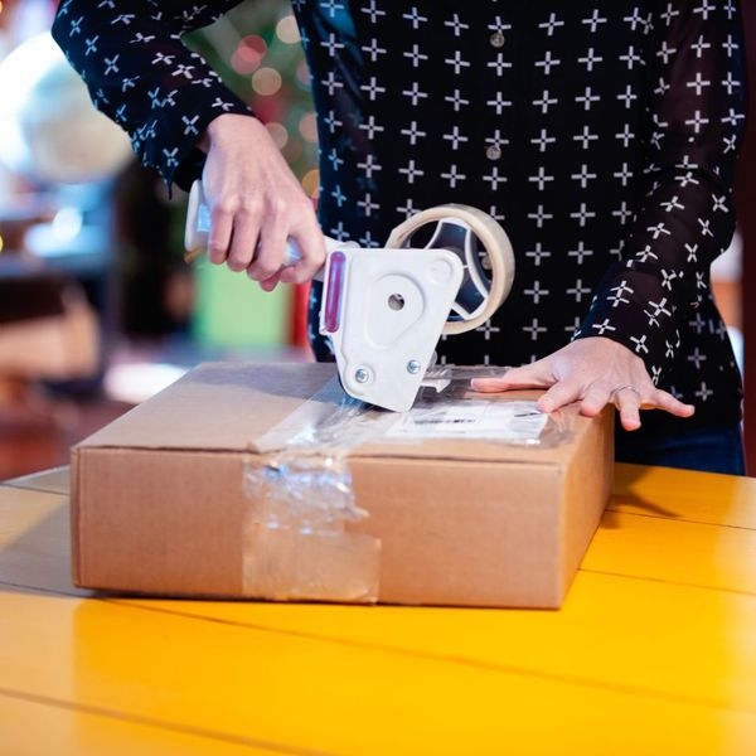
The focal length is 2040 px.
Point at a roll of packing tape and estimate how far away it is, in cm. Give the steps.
Pixel: (469, 247)
Edges: (435, 207), (497, 309)
Size in the image = sqrt((497 - 435)^2 + (309 - 207)^2) = 119 px
Actual size ≈ 8.6 cm
Depth = focal length * actual size / size in the image = 2040 * 8.6 / 119 = 147.4 cm
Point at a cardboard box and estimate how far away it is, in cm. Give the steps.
Pixel: (405, 493)
Edges: (72, 481), (601, 512)
Size in the image = sqrt((601 - 72)^2 + (512 - 481)^2) = 530 px
Actual size ≈ 34.8 cm
Depth = focal length * actual size / size in the image = 2040 * 34.8 / 530 = 133.9 cm
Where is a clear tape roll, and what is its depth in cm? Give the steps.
Pixel: (488, 243)
Edges: (435, 207), (503, 303)
Size in the image = sqrt((503 - 435)^2 + (303 - 207)^2) = 118 px
Actual size ≈ 8.4 cm
Depth = focal length * actual size / size in the image = 2040 * 8.4 / 118 = 145.2 cm
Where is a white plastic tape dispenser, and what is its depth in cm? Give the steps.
Pixel: (398, 295)
Edges: (187, 257), (509, 290)
Size in the image = sqrt((509 - 187)^2 + (290 - 257)^2) = 324 px
Actual size ≈ 23.0 cm
Depth = focal length * actual size / size in the image = 2040 * 23.0 / 324 = 144.8 cm
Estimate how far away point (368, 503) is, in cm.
132.8
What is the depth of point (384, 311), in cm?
145.0
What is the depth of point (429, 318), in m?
1.445
